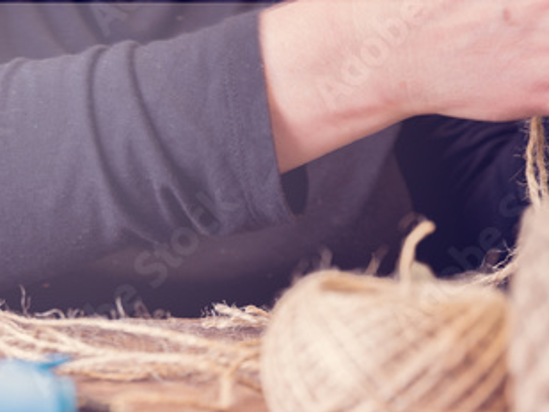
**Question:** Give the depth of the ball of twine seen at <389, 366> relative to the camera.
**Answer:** 0.504m

